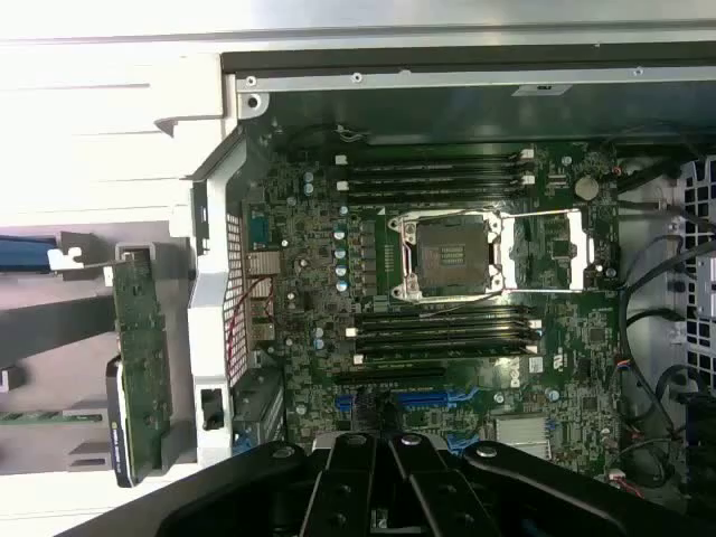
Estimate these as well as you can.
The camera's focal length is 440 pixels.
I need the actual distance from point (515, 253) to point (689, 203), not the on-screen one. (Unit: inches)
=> 6.3 inches
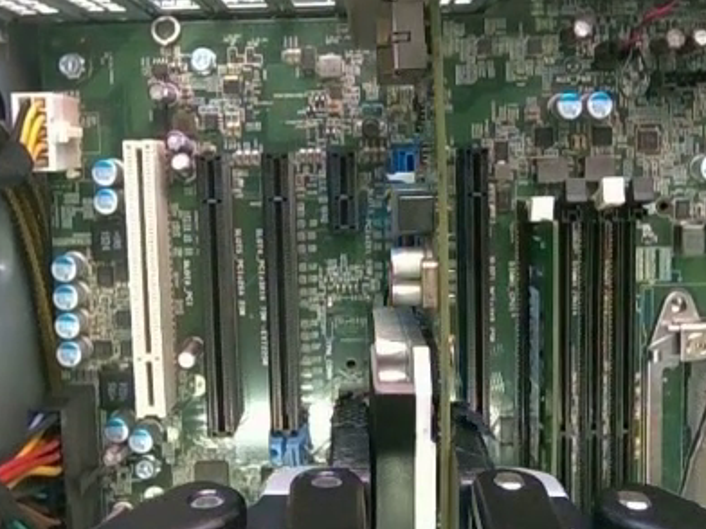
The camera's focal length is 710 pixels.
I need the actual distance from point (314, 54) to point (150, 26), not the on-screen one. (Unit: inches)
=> 2.1 inches
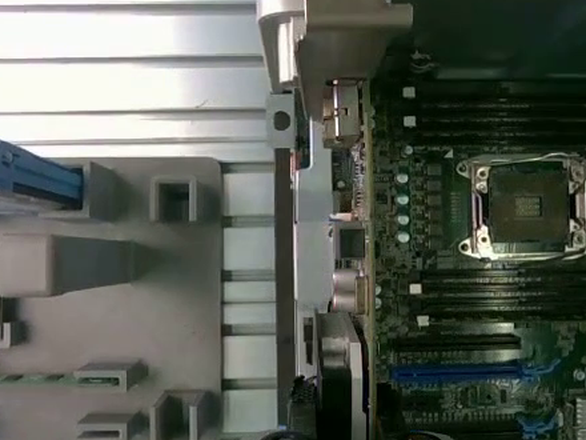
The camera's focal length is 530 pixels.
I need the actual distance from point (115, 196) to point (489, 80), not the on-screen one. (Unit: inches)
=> 11.1 inches
